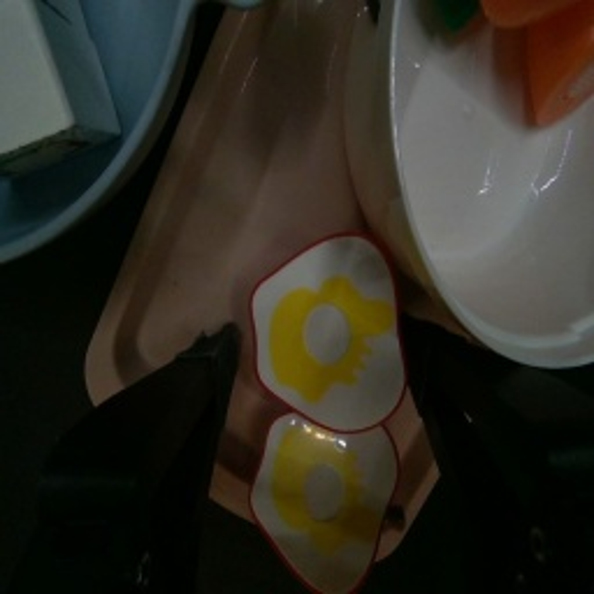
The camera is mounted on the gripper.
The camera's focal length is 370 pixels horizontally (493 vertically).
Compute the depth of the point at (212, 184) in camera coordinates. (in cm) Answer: ~13.7 centimetres
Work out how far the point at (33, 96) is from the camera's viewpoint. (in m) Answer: ~0.076 metres
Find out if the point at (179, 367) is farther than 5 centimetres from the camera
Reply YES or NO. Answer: YES
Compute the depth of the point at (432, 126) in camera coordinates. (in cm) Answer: ~14.2 centimetres
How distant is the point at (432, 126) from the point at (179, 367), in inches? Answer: ~4.5 inches
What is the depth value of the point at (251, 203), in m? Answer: ~0.140 metres
